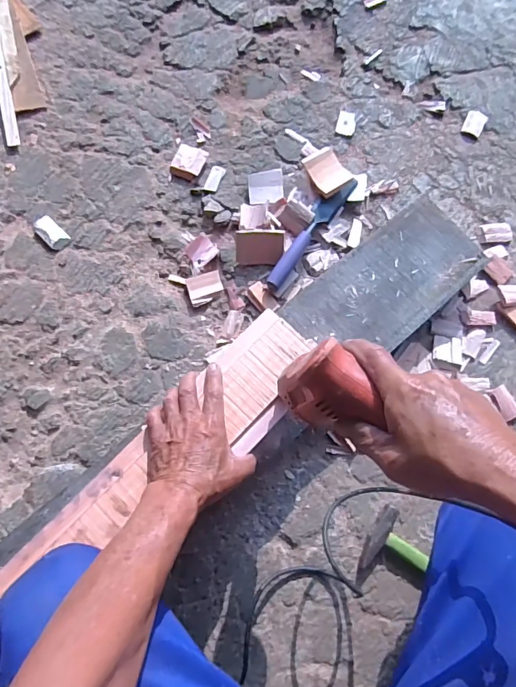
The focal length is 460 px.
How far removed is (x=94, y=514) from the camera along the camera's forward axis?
20.64 inches

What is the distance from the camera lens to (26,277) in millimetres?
724

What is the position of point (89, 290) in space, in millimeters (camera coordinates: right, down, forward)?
(-265, -83, 725)

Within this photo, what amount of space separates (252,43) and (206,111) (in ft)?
0.574

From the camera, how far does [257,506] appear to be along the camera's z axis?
0.646 m

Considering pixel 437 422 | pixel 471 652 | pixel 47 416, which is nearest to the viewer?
pixel 437 422

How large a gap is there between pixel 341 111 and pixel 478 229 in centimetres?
31.7

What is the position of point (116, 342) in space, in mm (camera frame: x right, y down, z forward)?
(-217, -2, 704)

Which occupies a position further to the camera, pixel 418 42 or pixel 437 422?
pixel 418 42

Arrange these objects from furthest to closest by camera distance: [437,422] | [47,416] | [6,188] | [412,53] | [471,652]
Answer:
[412,53] > [6,188] > [47,416] > [471,652] > [437,422]

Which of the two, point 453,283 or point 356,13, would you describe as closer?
point 453,283

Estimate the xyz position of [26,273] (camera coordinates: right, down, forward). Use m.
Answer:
(-0.364, -0.110, 0.725)

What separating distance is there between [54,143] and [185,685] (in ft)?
2.615

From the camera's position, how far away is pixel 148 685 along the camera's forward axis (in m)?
0.374

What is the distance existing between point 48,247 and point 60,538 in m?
0.450

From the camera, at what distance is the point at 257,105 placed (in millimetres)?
832

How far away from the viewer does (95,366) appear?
2.276 ft

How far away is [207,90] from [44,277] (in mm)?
440

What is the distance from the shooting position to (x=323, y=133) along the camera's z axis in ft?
2.661

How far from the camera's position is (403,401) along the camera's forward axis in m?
0.326

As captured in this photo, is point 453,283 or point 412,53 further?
point 412,53

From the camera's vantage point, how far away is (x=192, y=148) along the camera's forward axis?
0.781 metres

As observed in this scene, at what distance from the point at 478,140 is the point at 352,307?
426 mm
